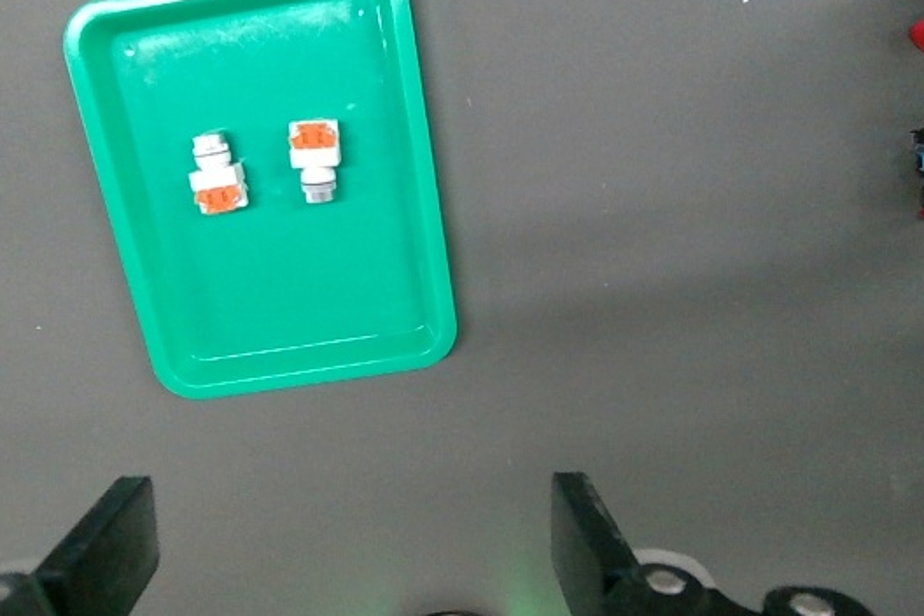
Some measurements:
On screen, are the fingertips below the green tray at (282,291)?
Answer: yes
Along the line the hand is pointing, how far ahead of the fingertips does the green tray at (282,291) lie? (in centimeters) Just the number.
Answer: 42.8
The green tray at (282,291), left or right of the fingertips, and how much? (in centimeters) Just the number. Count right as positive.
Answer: -9.2
